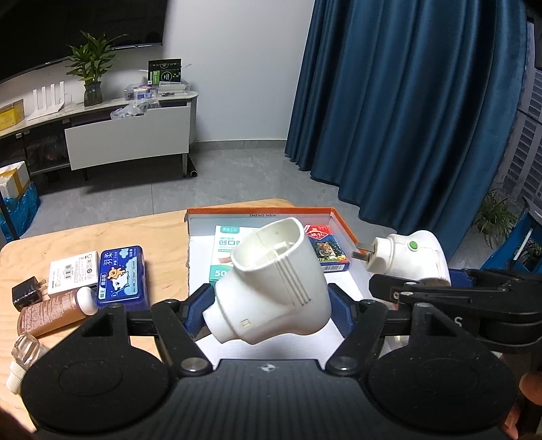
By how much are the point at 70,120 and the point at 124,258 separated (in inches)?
43.65

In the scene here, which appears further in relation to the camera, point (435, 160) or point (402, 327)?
point (435, 160)

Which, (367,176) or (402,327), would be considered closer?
(402,327)

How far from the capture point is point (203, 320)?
118 mm

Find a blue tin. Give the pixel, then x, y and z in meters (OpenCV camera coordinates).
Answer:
(122, 276), at (-0.169, 0.051, 0.250)

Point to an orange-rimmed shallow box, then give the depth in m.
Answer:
(257, 211), 0.369 m

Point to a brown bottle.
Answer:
(50, 314)

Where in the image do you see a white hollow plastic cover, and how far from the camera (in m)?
[274, 281], 0.111 m

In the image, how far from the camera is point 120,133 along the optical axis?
0.920 metres

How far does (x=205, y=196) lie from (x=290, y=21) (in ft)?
4.129

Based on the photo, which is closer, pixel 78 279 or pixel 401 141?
pixel 78 279

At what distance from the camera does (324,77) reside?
124.4 cm

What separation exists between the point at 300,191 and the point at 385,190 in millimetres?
472

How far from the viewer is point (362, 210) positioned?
1.224 metres

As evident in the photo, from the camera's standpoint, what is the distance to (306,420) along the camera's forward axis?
40mm

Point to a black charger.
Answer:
(26,293)

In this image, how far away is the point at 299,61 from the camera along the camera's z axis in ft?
4.679

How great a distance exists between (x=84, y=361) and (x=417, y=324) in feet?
0.356

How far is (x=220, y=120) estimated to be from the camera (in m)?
1.552

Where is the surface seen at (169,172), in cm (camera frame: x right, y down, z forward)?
(-57.8, -33.8, 134.0)

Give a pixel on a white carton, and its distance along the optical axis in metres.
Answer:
[73,272], 0.242 metres

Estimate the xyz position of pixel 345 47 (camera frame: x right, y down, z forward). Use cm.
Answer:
(39.0, -96.7, 102.8)

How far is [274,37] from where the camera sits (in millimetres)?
1262
